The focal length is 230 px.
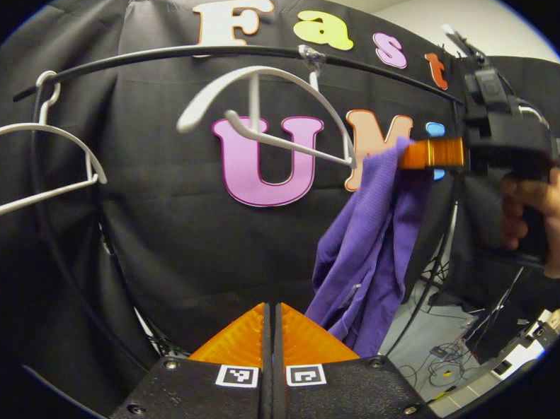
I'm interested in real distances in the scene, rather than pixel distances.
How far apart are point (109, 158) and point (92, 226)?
196 millimetres

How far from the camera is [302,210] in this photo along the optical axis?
686 millimetres

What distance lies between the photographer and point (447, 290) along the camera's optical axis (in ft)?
3.827

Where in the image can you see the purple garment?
[369,248]

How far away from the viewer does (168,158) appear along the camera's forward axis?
1.663 ft

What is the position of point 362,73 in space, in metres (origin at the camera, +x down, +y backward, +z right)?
(-0.521, -0.602, 0.286)

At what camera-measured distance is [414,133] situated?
0.710m

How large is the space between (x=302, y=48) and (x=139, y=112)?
445 millimetres

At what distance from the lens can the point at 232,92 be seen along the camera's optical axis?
53.0cm

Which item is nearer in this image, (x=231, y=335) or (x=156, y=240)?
(x=231, y=335)

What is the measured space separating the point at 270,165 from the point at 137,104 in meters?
0.423

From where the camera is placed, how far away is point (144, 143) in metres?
0.467

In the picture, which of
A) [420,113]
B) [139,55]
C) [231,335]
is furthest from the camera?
[420,113]

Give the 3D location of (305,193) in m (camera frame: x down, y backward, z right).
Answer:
(-0.055, -0.675, 0.077)

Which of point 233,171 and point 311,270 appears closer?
point 233,171

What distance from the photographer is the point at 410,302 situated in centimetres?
127.3

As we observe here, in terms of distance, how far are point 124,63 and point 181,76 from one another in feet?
1.318

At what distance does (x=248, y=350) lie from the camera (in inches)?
3.24
